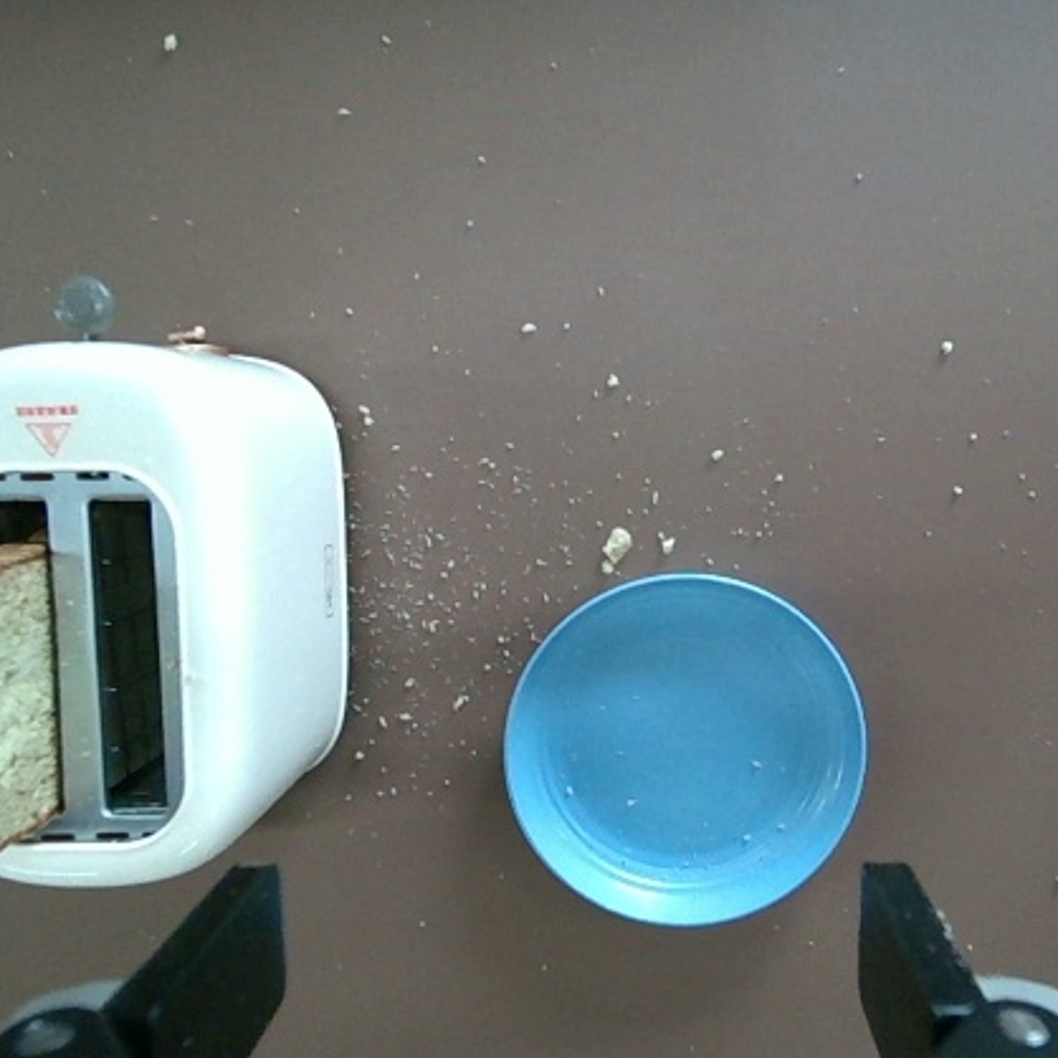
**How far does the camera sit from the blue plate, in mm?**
552

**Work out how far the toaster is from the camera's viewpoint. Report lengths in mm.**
379

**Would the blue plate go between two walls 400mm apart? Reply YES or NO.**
YES

